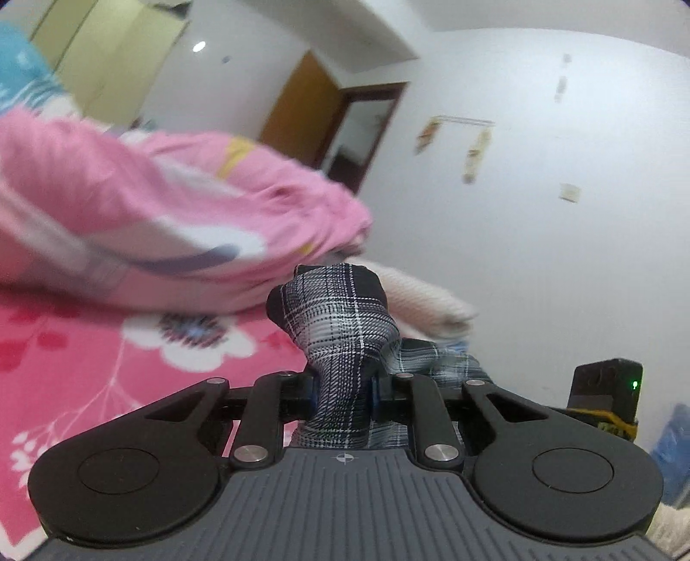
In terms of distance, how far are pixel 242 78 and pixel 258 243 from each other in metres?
2.31

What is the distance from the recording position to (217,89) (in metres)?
2.05

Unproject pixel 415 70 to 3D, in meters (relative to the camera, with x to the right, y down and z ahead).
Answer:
(0.533, -1.653, 2.046)

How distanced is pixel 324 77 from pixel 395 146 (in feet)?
3.21

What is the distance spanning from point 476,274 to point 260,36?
8.175ft

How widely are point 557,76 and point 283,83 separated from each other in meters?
2.14

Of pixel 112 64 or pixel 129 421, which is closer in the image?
pixel 129 421

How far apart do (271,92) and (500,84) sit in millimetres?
1813

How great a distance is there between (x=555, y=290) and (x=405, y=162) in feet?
4.07

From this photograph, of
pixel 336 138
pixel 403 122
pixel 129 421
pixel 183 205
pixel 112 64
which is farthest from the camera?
pixel 336 138

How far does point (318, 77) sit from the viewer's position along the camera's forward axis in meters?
2.25

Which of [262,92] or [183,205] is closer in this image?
[183,205]

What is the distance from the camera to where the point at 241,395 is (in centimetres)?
8.8

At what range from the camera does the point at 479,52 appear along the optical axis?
1652 millimetres

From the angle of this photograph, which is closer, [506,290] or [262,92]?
[506,290]

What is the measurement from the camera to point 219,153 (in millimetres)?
645

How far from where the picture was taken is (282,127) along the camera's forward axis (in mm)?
2241

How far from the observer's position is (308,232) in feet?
2.66

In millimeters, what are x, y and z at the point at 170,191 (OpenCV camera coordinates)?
(-313, -167, 496)

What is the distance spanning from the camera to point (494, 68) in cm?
157.0

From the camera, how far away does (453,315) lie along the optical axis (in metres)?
0.66

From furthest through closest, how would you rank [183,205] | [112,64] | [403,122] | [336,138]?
[336,138]
[403,122]
[112,64]
[183,205]

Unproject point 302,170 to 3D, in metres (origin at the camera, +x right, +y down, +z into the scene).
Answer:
(-0.133, -0.353, 0.943)
